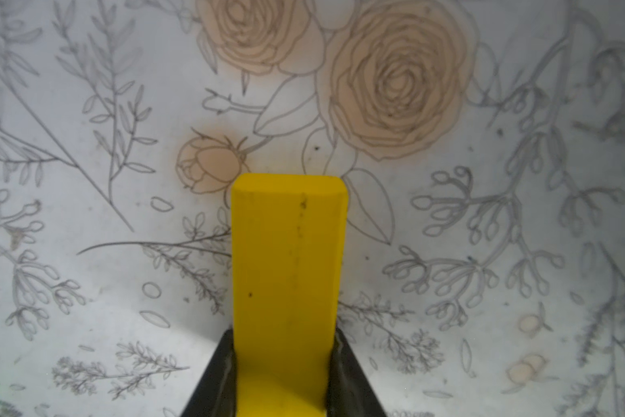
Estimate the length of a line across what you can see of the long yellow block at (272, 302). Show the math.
Actual span ≈ 2.9 cm
Edges: (233, 302), (336, 302)
Span in the image = 336 - 233 = 103 px
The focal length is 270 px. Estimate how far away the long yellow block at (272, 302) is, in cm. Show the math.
Depth = focal length · actual span / span in the image = 270 · 2.9 / 103 = 7.6 cm
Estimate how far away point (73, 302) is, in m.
0.096
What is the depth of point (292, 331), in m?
0.078
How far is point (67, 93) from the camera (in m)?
0.076
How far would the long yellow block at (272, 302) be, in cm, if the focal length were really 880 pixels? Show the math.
Depth = focal length · actual span / span in the image = 880 · 2.9 / 103 = 24.8 cm
